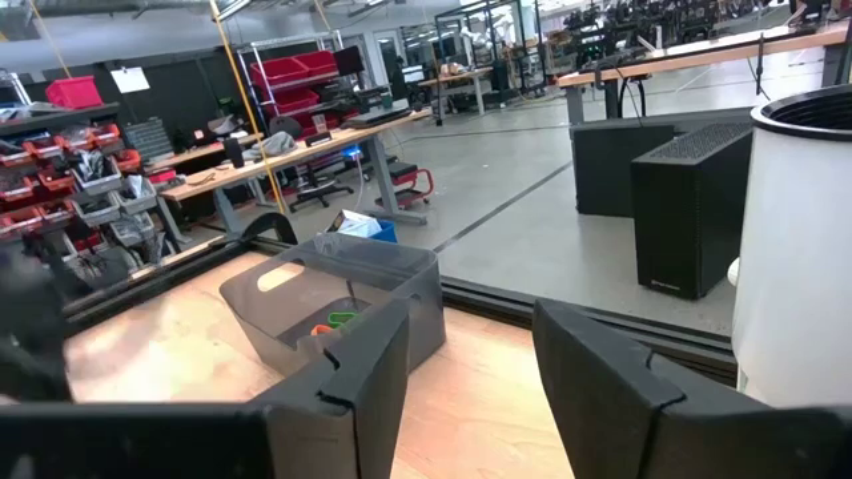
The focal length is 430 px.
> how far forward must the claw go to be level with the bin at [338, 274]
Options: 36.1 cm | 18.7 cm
36.1 cm
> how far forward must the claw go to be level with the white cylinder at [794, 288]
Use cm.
1.7 cm
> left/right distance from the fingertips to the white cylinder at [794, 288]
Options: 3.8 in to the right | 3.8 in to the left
3.8 in to the right
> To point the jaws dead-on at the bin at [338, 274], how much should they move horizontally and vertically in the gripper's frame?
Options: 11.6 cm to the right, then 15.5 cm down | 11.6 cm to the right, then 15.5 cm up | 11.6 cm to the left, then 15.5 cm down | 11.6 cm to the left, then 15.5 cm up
11.6 cm to the left, then 15.5 cm down
